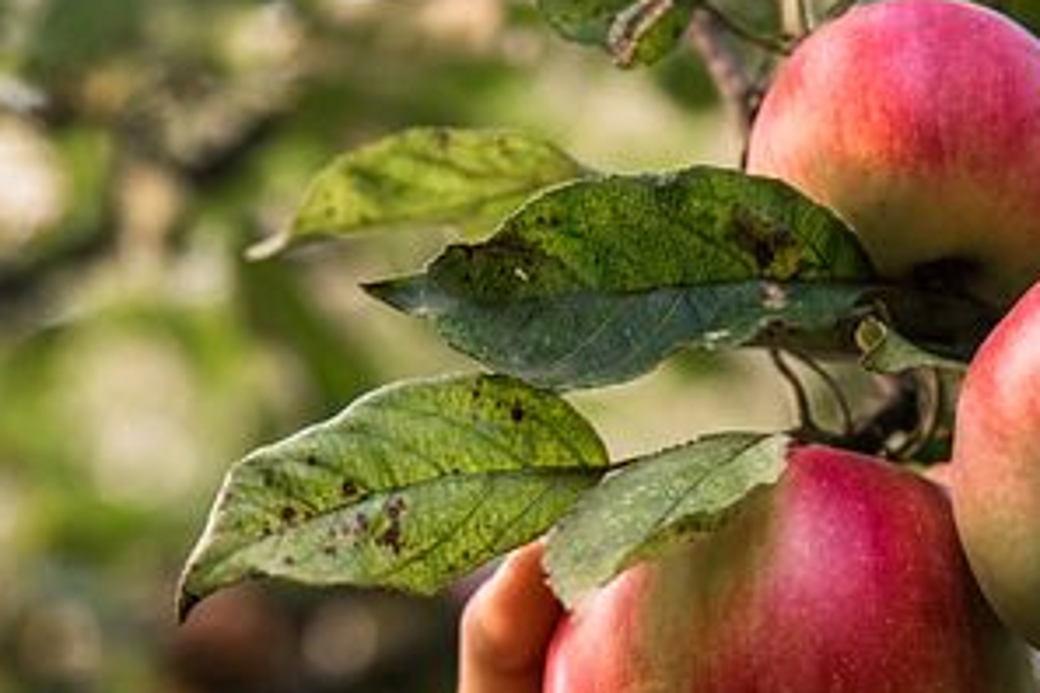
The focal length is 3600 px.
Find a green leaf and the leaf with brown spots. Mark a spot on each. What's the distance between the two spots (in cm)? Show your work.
Green leaf: at (639, 274), depth ≈ 48.6 cm
Leaf with brown spots: at (400, 488), depth ≈ 47.3 cm
Offset across the image ≈ 4.3 cm
Depth offset = 48.6 - 47.3 = 1.3 cm
Distance = √(offset across the image² + depth offset²) = √(4.3² + 1.3²) = 4.5 cm
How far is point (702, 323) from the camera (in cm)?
48.8
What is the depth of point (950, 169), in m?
0.500
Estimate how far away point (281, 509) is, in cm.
46.3
